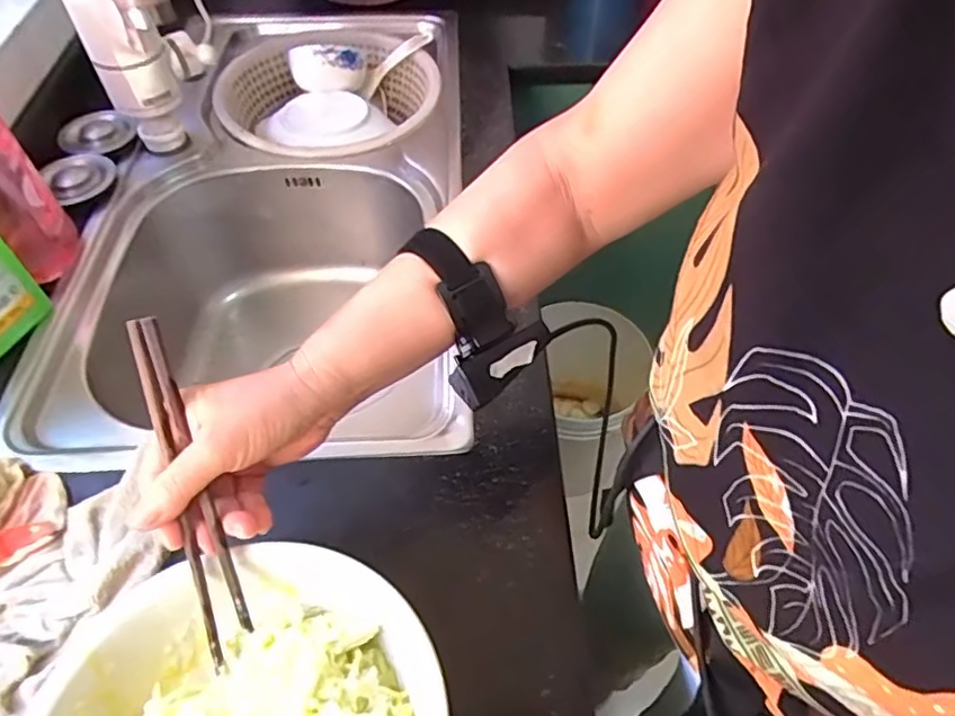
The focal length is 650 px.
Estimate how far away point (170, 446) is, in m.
0.368
